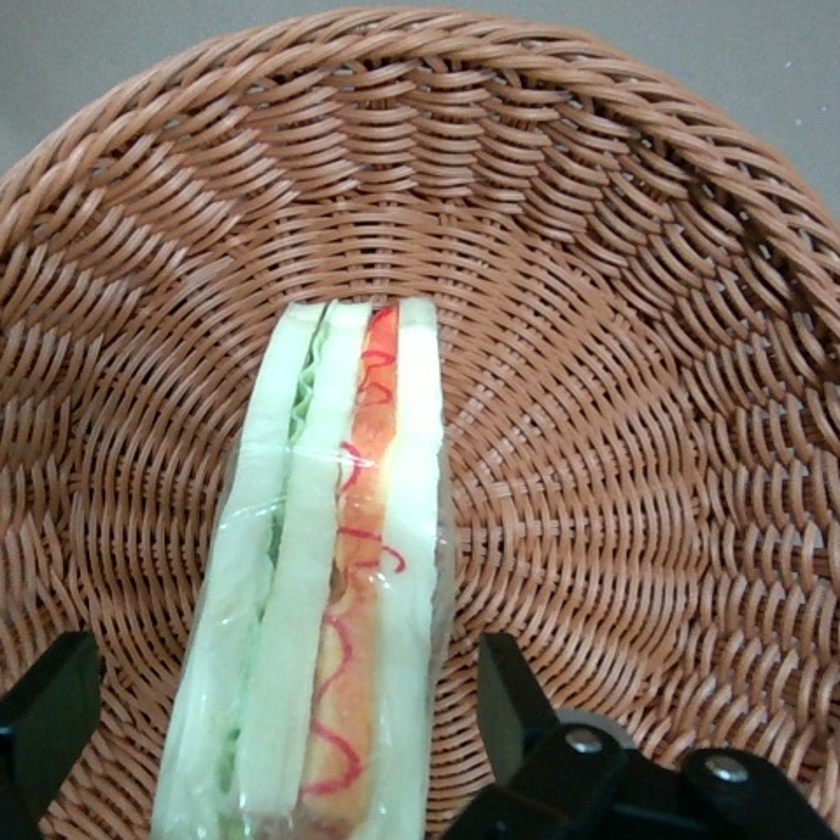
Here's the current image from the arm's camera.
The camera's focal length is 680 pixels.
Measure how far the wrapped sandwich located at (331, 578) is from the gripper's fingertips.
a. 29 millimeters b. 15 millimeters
a.
